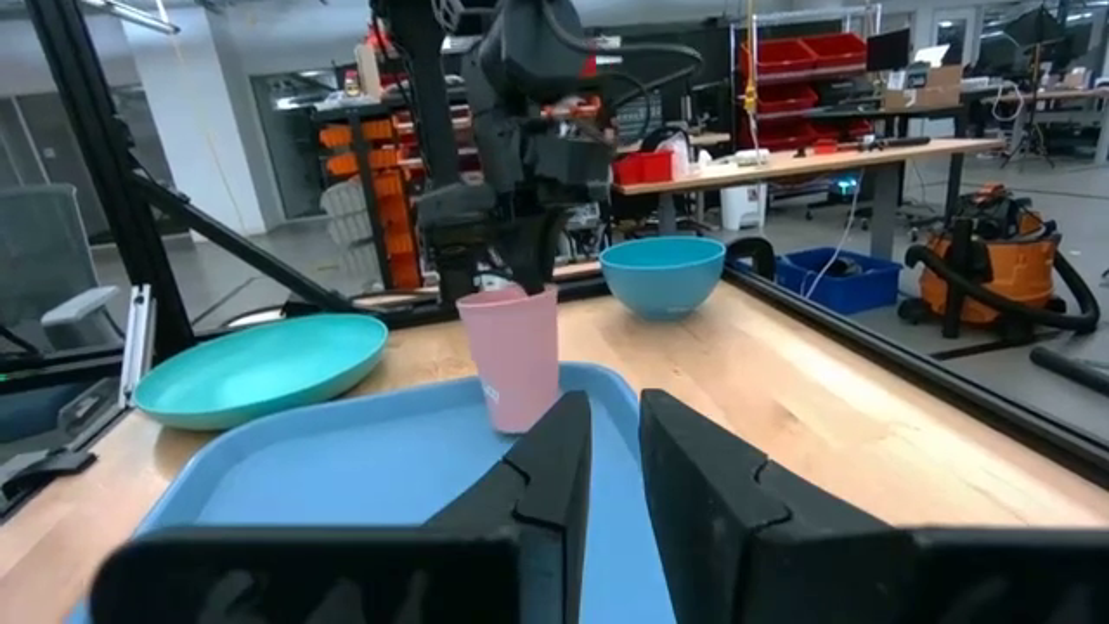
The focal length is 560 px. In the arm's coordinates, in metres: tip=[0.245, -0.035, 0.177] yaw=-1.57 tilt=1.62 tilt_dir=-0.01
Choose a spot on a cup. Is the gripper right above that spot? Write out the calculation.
Cup: at (512, 354)
Spot straight below the gripper: below the picture
Offset right in the picture ≈ -0.059 m
Offset up in the picture ≈ 0.302 m
Picture right, in the arm's axes = (cos(yaw), sin(yaw)) = (cos(-1.57), sin(-1.57)) = (0.001, -1.000)
Picture up, in the arm's axes = (-sin(yaw), cos(yaw)) = (1.000, 0.001)
Move = offset right × picture right + offset up × picture up = -0.059 × (0.001, -1.000) + 0.302 × (1.000, 0.001) = (0.302, 0.059) m
Target = tip + move = (0.245, -0.035) + (0.302, 0.059) = (0.547, 0.024) m
Length of the move = √(0.302² + 0.059²) = 0.308 m
Lined up (within 0.02 m)? 0.308 ≥ 0.02, so no
